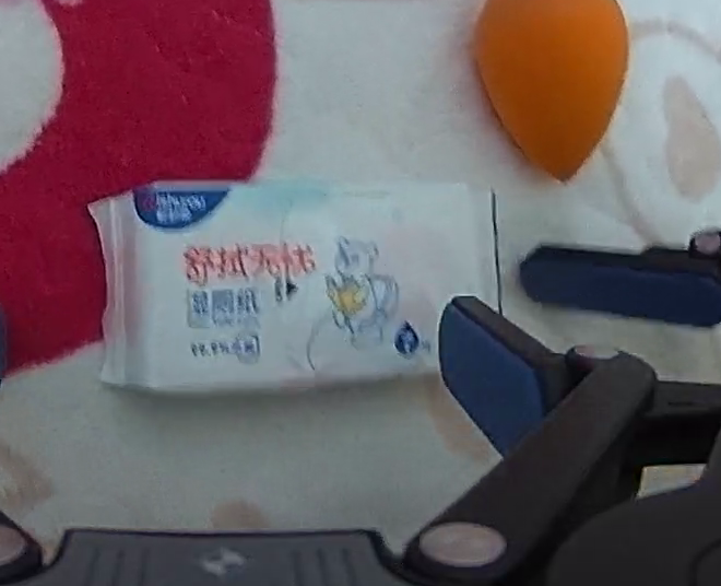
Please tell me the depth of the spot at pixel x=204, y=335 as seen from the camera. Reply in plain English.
16.1 cm.
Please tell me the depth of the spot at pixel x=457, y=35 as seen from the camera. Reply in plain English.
20.7 cm.
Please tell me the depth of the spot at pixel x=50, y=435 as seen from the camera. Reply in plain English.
16.0 cm.
